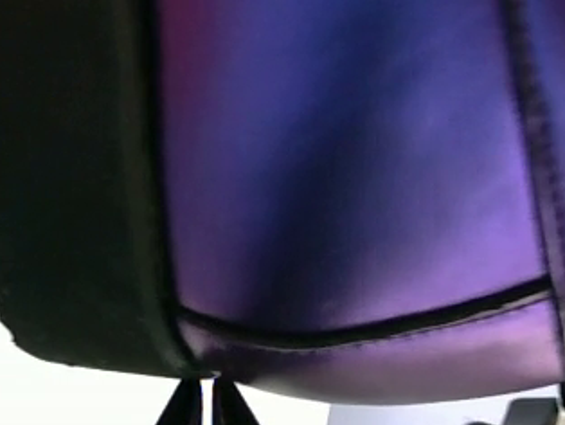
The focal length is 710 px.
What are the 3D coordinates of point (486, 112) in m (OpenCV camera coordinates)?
(0.027, -0.013, 0.099)

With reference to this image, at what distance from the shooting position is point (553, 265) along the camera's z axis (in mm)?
101

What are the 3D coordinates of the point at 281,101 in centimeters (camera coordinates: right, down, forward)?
(0.0, -1.5, 10.2)

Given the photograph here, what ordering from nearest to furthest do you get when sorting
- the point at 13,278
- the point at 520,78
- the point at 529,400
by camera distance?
the point at 520,78 < the point at 13,278 < the point at 529,400

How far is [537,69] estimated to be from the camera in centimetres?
9.7

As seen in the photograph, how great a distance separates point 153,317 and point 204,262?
0.013m

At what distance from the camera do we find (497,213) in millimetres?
101

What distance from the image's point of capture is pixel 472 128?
0.099 m

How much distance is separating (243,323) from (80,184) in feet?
0.110

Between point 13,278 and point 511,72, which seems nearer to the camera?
point 511,72

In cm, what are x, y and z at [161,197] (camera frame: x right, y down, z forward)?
(-1.8, -0.2, 10.7)

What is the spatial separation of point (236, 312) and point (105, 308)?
23mm

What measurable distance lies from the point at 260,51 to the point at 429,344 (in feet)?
0.160

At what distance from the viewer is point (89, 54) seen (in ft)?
0.344

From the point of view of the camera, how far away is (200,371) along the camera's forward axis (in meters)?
0.116

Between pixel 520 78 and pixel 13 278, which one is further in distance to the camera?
pixel 13 278

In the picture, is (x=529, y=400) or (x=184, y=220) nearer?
(x=184, y=220)

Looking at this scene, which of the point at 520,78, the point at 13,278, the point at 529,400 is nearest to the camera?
the point at 520,78

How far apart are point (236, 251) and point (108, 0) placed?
0.132ft

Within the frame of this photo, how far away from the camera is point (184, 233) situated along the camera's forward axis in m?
0.108

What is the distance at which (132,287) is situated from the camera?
0.110m

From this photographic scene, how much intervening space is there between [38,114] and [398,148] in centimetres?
5.5

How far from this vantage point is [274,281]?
0.107 metres
